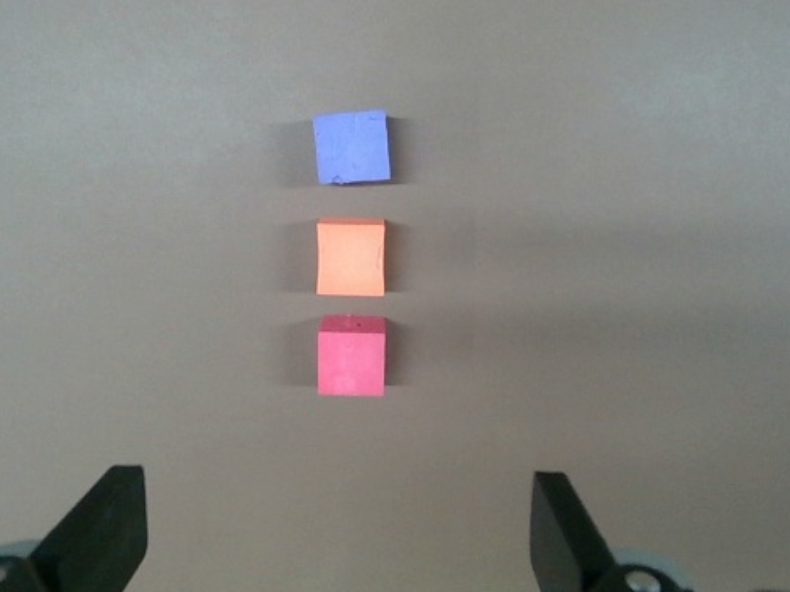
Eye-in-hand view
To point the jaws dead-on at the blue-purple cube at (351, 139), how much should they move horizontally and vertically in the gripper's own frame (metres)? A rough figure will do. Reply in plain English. To center the blue-purple cube at (351, 139) on the tool axis, the gripper moves 0.02 metres to the left and 0.13 metres up.
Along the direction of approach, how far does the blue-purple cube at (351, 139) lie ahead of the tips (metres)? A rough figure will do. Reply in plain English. In the gripper's forward direction, the gap from the tips to the blue-purple cube at (351, 139) measures 0.41 metres.
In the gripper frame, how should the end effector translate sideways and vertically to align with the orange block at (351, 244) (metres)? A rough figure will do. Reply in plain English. To line the gripper up with the orange block at (351, 244) in its own frame, it should move 0.02 metres to the left and 0.04 metres up.
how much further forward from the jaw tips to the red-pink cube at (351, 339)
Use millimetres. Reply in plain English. In the pointing direction, the distance still to close between the jaws and the red-pink cube at (351, 339) is 421 millimetres.
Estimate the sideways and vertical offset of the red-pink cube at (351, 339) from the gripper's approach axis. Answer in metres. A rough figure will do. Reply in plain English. To center the red-pink cube at (351, 339) on the tool axis, the gripper moves 0.02 metres to the left and 0.04 metres down.
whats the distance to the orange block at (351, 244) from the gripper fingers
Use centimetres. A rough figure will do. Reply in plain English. The gap from the gripper tips to the orange block at (351, 244) is around 42 centimetres.
